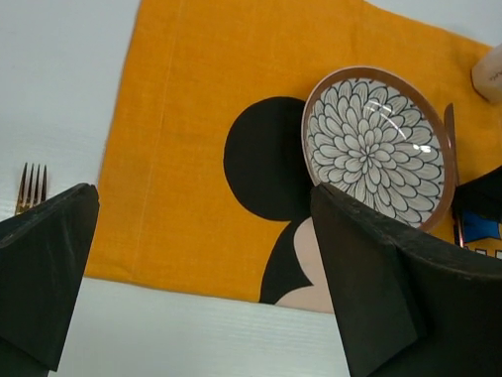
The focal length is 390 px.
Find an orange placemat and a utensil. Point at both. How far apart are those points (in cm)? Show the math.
Orange placemat: at (238, 35), depth ≈ 46.5 cm
Utensil: at (31, 193), depth ≈ 34.7 cm
Offset across the image ≈ 26.0 cm
Depth offset = 46.5 - 34.7 = 11.8 cm
Distance = sqrt(offset across the image^2 + depth offset^2) = sqrt(26.0^2 + 11.8^2) = 28.6 cm
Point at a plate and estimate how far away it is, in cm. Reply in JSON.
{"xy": [376, 143], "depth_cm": 46.8}
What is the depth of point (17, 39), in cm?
38.6
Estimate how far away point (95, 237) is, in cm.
34.9
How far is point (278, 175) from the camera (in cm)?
42.3
